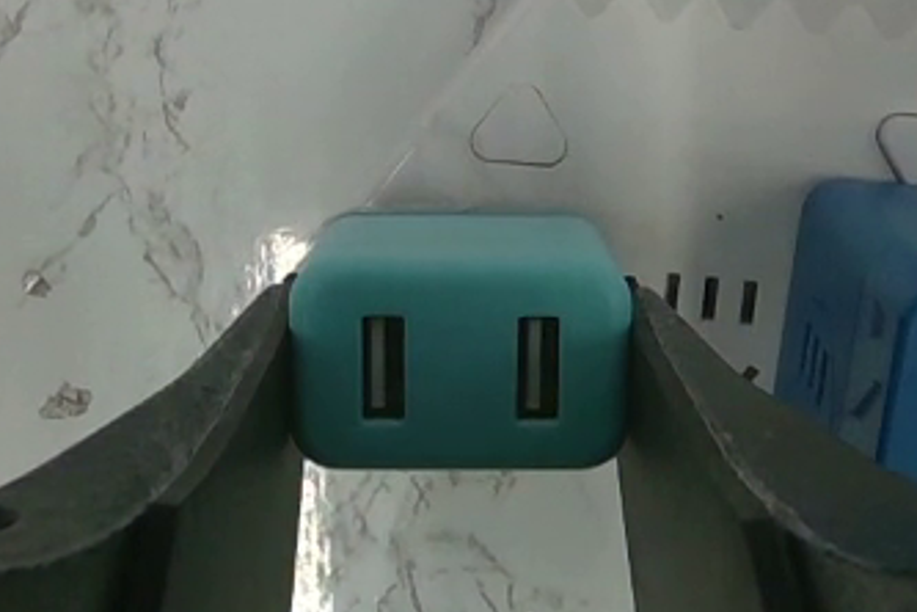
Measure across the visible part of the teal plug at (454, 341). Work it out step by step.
Real size ≈ 4.0 cm
Edges: (290, 341), (629, 341)
Size in the image = 629 − 290 = 339 px
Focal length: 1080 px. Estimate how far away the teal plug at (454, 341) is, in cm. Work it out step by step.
Distance from the camera = focal length × real size ÷ size in the image = 1080 × 4.0 ÷ 339 = 12.7 cm
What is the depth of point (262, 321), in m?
0.13
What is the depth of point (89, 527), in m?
0.07
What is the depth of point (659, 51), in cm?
16.9
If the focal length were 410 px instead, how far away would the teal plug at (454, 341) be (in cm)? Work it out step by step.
Distance from the camera = focal length × real size ÷ size in the image = 410 × 4.0 ÷ 339 = 4.8 cm
